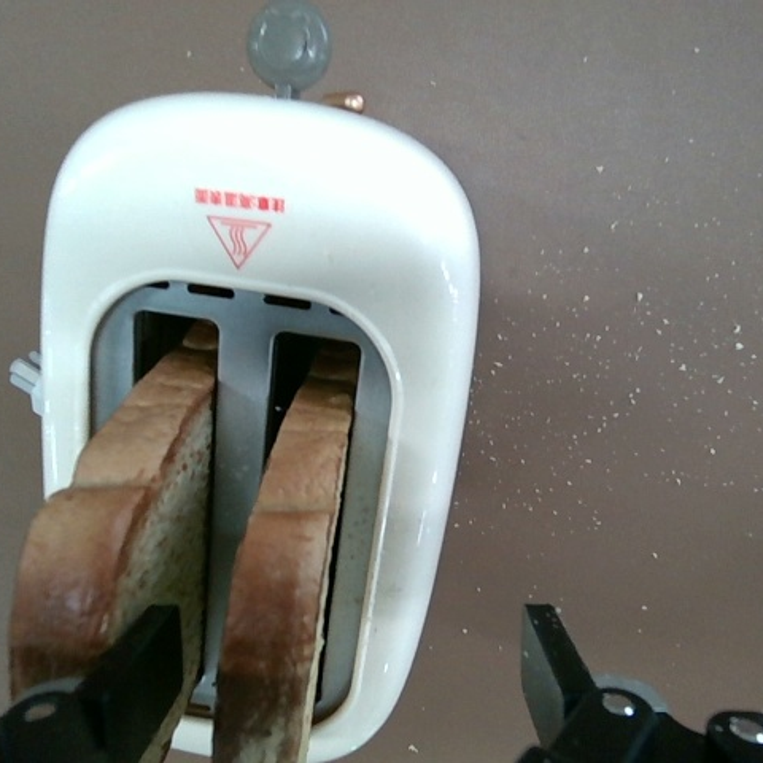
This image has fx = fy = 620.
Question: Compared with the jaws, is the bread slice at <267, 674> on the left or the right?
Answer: left

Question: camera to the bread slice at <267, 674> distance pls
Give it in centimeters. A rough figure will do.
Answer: 12 cm

